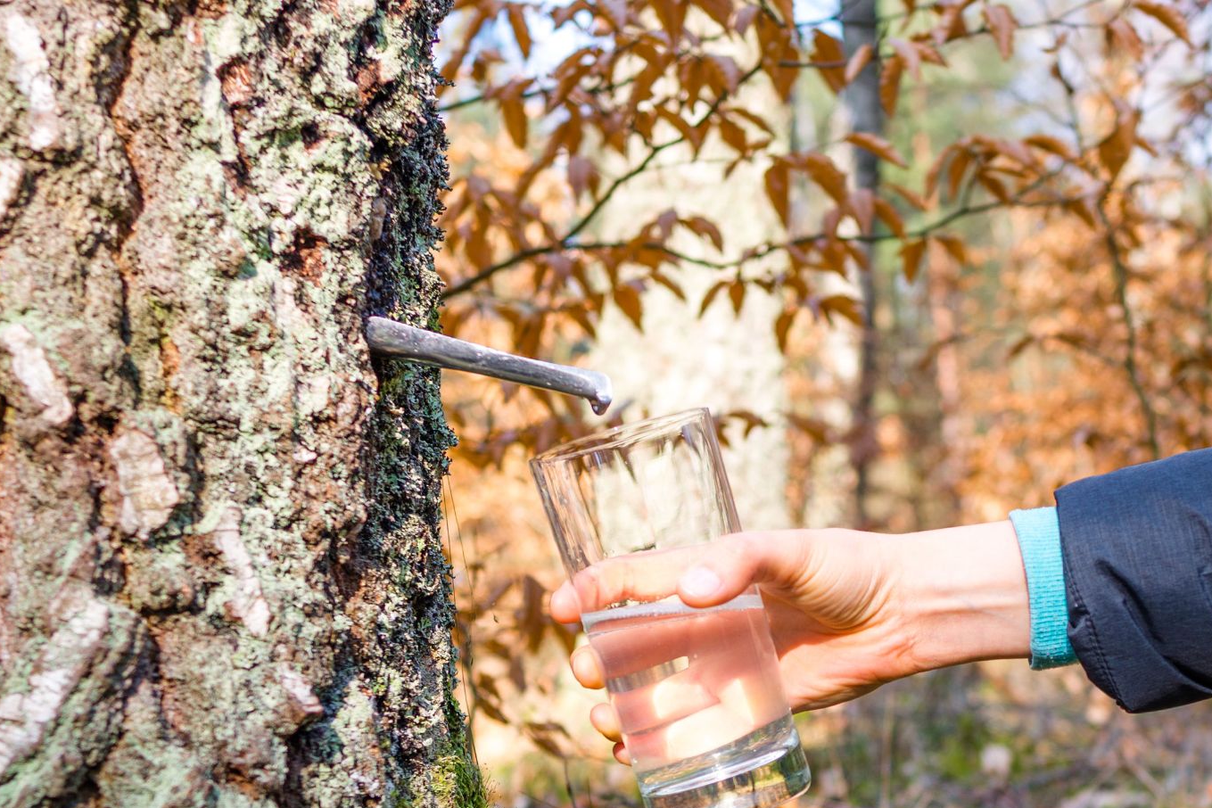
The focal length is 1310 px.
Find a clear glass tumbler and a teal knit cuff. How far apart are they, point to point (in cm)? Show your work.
Clear glass tumbler: at (669, 644), depth ≈ 45.1 cm
Teal knit cuff: at (1044, 587), depth ≈ 52.7 cm
Gap across the image ≈ 15.2 cm
Depth gap = 52.7 - 45.1 = 7.6 cm
Distance = sqrt(gap across the image^2 + depth gap^2) = sqrt(15.2^2 + 7.6^2) = 17.0 cm
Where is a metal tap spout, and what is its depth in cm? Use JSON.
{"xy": [485, 359], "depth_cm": 42.2}
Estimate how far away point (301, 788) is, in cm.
39.2
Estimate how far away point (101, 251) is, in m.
0.37
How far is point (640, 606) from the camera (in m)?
0.45
